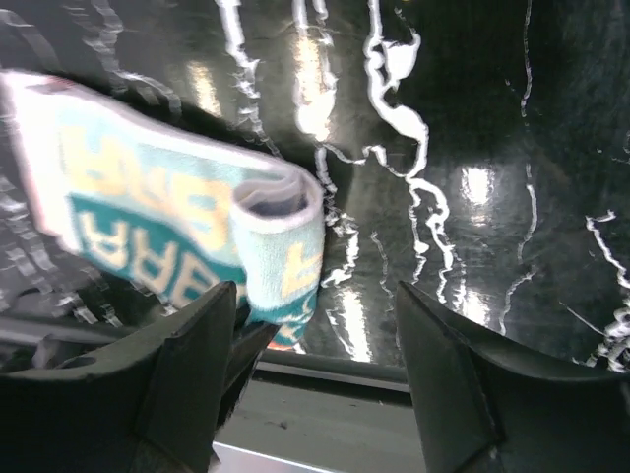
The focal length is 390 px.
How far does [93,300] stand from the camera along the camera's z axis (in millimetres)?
358

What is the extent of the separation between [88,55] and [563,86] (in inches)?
9.58

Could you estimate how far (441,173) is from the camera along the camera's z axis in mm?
190

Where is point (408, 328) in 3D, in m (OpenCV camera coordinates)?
(0.030, 0.029, 0.129)

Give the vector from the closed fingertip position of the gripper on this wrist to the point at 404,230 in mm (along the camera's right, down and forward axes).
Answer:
(49, -25, 64)

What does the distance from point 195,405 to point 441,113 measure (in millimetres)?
153

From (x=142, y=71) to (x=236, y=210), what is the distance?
100 mm

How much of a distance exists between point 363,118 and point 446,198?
5.8 cm

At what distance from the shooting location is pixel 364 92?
0.592ft

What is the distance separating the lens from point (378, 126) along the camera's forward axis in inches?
7.37

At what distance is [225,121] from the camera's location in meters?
0.213

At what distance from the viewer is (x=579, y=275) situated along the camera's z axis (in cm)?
19.5

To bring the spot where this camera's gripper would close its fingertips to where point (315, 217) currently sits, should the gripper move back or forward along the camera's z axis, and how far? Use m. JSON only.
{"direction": "forward", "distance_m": 0.052}

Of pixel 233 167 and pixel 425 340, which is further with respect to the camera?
pixel 233 167

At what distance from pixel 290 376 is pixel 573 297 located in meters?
0.220

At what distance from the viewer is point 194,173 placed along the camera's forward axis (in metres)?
0.210

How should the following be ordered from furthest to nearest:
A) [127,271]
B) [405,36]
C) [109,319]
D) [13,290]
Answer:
[13,290] → [109,319] → [127,271] → [405,36]

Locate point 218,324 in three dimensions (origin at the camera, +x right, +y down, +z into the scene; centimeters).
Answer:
(-3.2, 2.7, 12.4)

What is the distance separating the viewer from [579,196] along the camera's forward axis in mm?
175

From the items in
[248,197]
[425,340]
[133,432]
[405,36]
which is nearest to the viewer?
[133,432]

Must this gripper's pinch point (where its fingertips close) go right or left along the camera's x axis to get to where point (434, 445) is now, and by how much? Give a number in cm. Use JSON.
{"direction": "right", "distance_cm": 3.2}

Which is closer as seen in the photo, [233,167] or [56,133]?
[233,167]

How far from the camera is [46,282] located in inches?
14.52

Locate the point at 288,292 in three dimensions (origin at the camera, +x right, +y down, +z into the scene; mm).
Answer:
(-17, 30, 222)

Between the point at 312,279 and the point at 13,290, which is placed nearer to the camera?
the point at 312,279

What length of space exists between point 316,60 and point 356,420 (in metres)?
0.275

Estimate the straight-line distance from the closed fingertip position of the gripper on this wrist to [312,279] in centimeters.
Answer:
8.1
